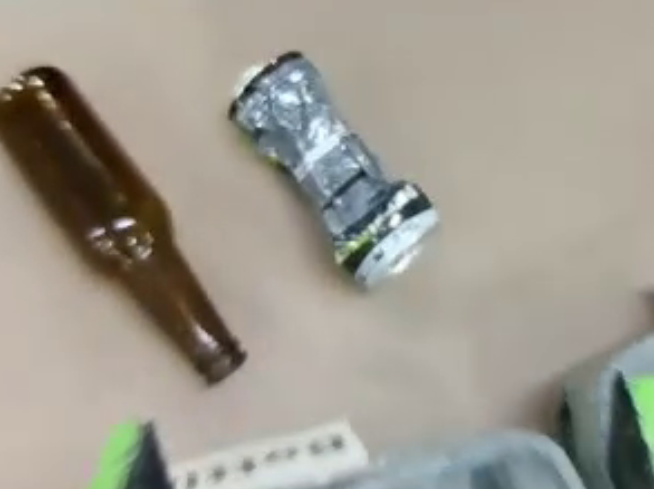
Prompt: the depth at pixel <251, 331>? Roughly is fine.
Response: The depth is 17 in.

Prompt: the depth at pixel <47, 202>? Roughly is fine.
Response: The depth is 16 in.

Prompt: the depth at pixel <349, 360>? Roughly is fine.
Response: The depth is 17 in.

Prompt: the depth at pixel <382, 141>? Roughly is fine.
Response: The depth is 19 in.

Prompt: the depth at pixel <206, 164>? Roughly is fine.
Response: The depth is 18 in.

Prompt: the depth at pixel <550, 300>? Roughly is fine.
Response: The depth is 18 in.

